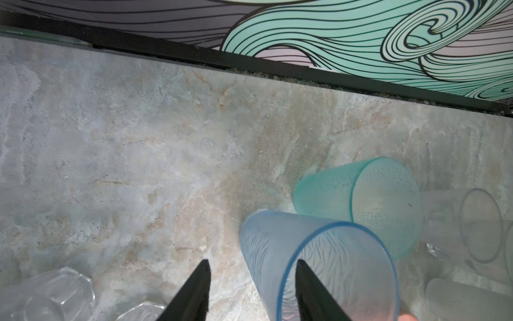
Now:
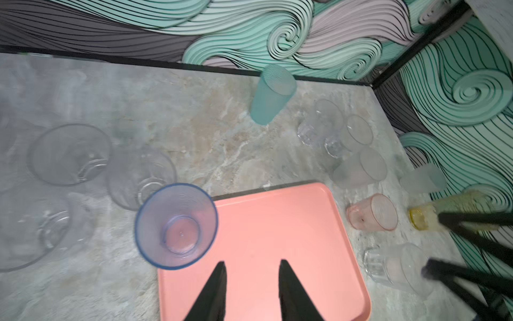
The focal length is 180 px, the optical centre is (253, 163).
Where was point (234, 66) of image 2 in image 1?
[309, 63]
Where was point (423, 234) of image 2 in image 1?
out of view
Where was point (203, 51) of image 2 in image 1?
[264, 36]
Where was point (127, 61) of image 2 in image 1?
[123, 45]
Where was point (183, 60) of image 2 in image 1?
[224, 47]
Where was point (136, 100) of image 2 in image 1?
[129, 140]
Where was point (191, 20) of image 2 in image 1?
out of view
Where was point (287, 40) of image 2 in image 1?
[430, 32]
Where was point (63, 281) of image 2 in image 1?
out of view
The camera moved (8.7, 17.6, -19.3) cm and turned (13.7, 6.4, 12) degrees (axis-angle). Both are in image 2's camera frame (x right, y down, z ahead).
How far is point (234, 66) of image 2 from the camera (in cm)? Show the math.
In image 1: (309, 63)
Lens distortion: small, but non-square pixels can throw off triangulation
Depth ≈ 52.9 cm
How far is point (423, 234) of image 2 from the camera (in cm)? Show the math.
In image 1: out of view, so can't triangulate
Depth ≈ 50.9 cm
